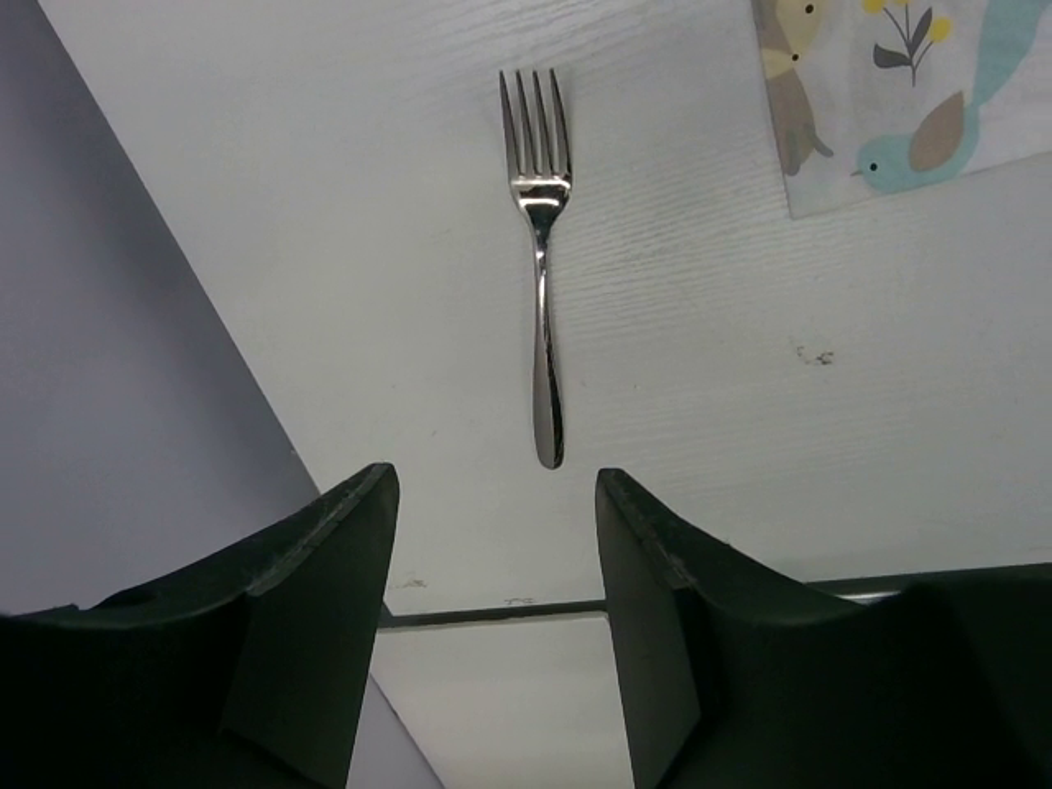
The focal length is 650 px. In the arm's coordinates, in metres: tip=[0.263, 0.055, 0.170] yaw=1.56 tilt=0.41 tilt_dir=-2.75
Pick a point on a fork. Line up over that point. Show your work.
Fork: pixel (543, 280)
Where the gripper would land: (567, 273)
Gap right in the picture ≈ -0.010 m
Gap up in the picture ≈ -0.004 m
Picture right, in the arm's axes = (cos(yaw), sin(yaw)) = (cos(1.56), sin(1.56)) = (0.011, 1.000)
Picture up, in the arm's axes = (-sin(yaw), cos(yaw)) = (-1.000, 0.011)
Move = gap right × picture right + gap up × picture up = -0.010 × (0.011, 1.000) + (-0.004) × (-1.000, 0.011) = (0.004, -0.010) m
Target = tip + move = (0.263, 0.055) + (0.004, -0.010) = (0.267, 0.045) m
Length of the move = √(0.004² + (-0.010)²) = 0.011 m
Lined up to begin with (within 0.02 m)? 0.011 < 0.02, so yes
